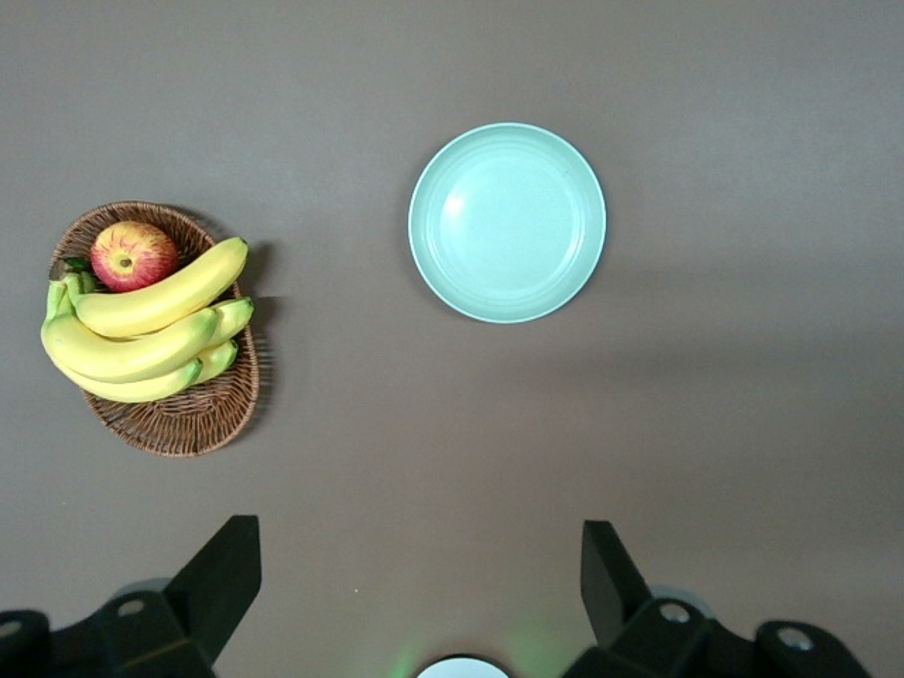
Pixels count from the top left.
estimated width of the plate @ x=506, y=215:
19.8cm
